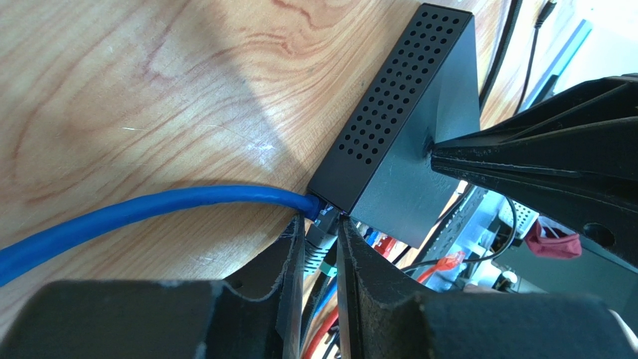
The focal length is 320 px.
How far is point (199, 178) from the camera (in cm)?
10.0
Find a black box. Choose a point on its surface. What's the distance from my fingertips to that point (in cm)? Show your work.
Where the fingertips would meet: at (321, 224), depth ≈ 14.9 cm
Black box: at (404, 179), depth ≈ 16.3 cm
Ahead = object depth - fingertip depth = 16.3 - 14.9 = 1.4 cm
Right of the fingertips ≈ 4.2 cm
Down from the fingertips ≈ -2.0 cm
Total distance = sqrt(ahead^2 + right^2 + down^2) = sqrt(1.4^2 + 4.2^2 + (-2.0)^2) = 4.9 cm
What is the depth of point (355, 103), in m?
0.145
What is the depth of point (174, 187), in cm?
9.5
